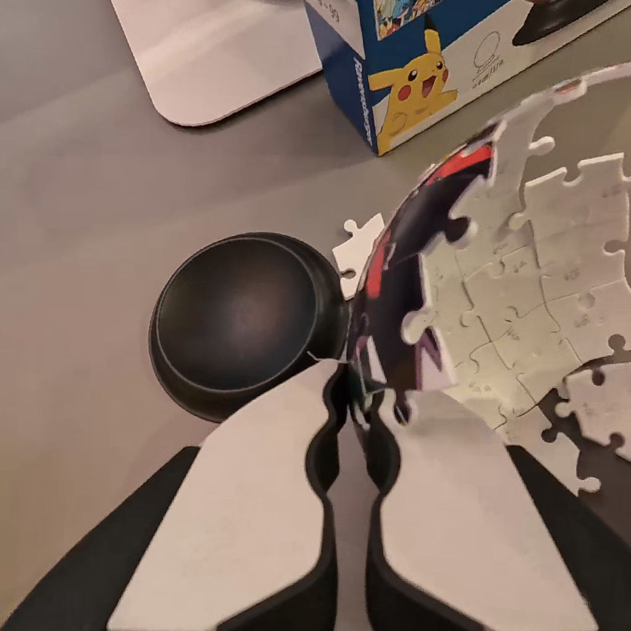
Quick sanity check: the point at x=282, y=422 more than 20 centimetres out from the camera? Write 1 for yes and 0 for no.
Answer:
0
how far away is the partly built puzzle ball near x=517, y=286 from the black round stand near x=236, y=317
(in cm) Tell me briefly.
Answer:
11.0 centimetres
Which of the partly built puzzle ball near x=517, y=286 and the point at x=133, y=417 is at the greater distance from the camera? Tell me briefly.
Answer:
The point at x=133, y=417.
Distance between the point at x=282, y=422 and the point at x=173, y=625 please
(in cm) Tell me briefly.
Answer:
Roughly 4.5 centimetres.
What's the 3D distance the point at x=133, y=417 to the point at x=120, y=303? (in cm) Tell me briefly.
Answer:
About 5.7 centimetres apart.
